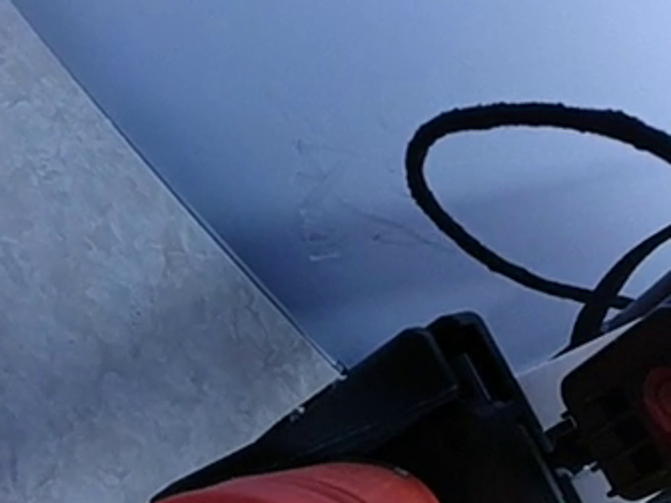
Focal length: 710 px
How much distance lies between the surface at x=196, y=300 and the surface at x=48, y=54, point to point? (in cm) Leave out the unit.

30

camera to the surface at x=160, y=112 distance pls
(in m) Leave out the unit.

0.75

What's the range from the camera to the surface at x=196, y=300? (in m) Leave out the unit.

0.60

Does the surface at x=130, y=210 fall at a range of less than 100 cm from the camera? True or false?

true

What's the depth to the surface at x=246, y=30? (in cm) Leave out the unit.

70

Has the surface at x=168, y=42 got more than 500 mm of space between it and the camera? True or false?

true

